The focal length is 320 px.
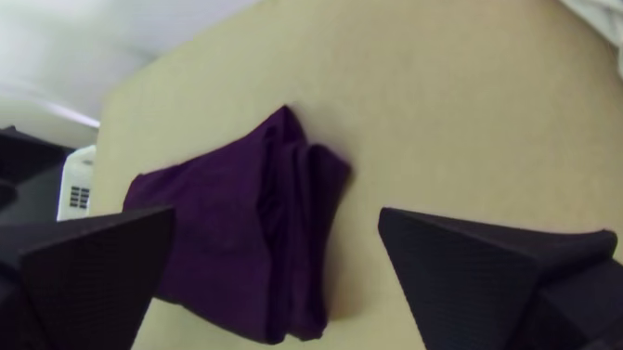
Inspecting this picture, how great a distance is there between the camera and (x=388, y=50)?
0.284 meters

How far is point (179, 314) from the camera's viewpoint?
403mm

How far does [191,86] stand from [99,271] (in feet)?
1.485

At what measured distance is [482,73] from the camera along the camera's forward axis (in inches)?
9.10

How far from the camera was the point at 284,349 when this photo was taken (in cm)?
30.3

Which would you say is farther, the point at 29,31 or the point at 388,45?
the point at 29,31

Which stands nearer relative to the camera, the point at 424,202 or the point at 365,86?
the point at 424,202

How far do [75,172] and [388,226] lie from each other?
4.000 ft

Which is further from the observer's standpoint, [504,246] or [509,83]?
[509,83]

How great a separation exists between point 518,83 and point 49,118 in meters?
1.432

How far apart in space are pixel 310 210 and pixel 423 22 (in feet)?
0.671

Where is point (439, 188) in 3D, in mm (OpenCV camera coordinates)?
(104, 13, 246)

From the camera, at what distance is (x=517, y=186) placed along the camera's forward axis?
0.209m

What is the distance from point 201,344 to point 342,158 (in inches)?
12.32

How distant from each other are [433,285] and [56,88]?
1105 mm

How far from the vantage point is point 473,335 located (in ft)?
0.200

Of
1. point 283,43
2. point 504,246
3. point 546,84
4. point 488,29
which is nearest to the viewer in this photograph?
point 504,246

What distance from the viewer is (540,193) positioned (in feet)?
0.649

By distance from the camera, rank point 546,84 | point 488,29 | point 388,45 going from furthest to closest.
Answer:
point 388,45 > point 488,29 > point 546,84

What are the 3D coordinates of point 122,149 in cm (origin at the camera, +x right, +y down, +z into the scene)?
(-39.5, -4.3, 58.3)

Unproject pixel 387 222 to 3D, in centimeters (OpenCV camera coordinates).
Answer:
(2.5, 1.6, 10.4)

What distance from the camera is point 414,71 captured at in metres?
0.267

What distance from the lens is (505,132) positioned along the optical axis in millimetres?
218
